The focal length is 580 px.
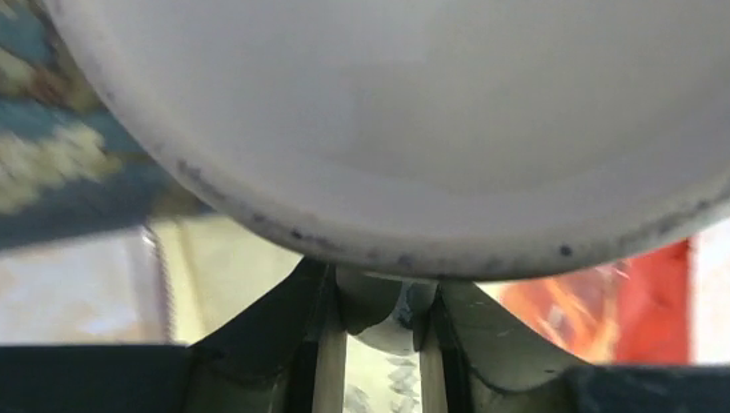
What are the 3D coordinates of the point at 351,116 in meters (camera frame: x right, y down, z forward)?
(-0.002, -0.014, 0.089)

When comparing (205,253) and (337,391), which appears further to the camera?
(205,253)

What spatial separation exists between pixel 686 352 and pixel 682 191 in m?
0.342

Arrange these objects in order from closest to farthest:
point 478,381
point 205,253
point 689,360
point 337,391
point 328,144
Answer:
point 478,381, point 328,144, point 337,391, point 205,253, point 689,360

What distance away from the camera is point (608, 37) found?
0.085 metres

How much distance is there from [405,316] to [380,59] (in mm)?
51

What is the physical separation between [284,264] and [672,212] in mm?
156

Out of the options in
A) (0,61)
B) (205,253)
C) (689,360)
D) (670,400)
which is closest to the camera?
(670,400)

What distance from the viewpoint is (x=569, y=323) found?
29.0cm

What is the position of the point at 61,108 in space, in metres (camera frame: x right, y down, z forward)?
(-0.092, -0.030, 0.175)

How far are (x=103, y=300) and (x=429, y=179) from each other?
0.521 ft

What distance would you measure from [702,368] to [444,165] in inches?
2.11

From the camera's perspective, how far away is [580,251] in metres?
0.071

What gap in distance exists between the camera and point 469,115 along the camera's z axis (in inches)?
3.42

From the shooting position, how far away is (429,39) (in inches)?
3.56

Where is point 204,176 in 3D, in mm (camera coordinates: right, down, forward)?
(-21, -4, 77)

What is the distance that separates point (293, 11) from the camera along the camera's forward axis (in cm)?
9.2

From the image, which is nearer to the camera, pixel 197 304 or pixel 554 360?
pixel 554 360

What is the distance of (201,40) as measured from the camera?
0.290ft

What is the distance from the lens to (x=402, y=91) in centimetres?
9.0

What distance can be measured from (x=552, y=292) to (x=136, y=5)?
0.239 meters

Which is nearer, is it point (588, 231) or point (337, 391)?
point (588, 231)

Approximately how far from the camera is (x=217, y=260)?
0.200 meters
